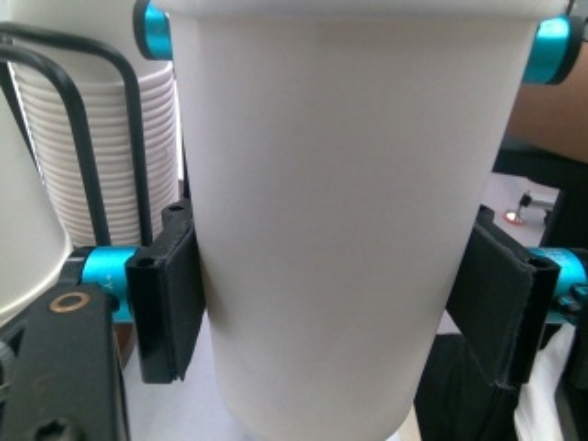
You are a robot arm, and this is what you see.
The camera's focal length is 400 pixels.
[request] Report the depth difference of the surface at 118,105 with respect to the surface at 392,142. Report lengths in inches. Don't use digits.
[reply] five inches
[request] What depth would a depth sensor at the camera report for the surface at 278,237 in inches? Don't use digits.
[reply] three inches
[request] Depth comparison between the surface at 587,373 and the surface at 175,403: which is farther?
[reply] the surface at 175,403
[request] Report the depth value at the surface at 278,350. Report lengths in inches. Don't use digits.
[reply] three inches
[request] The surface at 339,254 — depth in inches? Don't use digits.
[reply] three inches
